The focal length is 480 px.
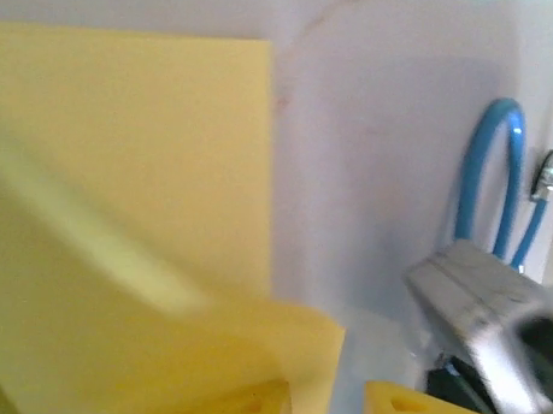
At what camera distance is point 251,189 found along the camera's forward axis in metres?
0.105

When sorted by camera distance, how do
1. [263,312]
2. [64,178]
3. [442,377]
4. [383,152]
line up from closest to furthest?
[64,178]
[263,312]
[383,152]
[442,377]

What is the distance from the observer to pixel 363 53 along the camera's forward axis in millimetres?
130

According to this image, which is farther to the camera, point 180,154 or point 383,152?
point 383,152

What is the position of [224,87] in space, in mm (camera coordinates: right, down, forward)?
(-10, -23, 93)

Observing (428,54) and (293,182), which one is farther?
(428,54)

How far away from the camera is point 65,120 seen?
0.071 metres

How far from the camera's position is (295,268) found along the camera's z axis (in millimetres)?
125

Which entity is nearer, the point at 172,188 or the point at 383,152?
the point at 172,188

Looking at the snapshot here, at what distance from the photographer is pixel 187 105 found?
0.286 feet

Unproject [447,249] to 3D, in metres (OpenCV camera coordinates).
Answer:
(0.053, 0.013, 0.142)

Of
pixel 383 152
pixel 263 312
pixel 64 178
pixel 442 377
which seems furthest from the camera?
pixel 442 377

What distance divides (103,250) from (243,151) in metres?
0.036

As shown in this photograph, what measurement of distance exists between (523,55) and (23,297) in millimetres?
287

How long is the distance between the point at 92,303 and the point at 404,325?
153 mm

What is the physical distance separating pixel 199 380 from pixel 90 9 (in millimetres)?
70

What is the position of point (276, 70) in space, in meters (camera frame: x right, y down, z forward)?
(0.000, -0.029, 0.104)

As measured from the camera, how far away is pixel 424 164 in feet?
0.596

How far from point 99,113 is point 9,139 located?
1.3 centimetres

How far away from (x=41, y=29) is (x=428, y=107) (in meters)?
0.138

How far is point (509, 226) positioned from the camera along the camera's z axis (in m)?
0.298

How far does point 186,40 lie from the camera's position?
8.4 centimetres

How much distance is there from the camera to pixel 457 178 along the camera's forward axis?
21.6 centimetres
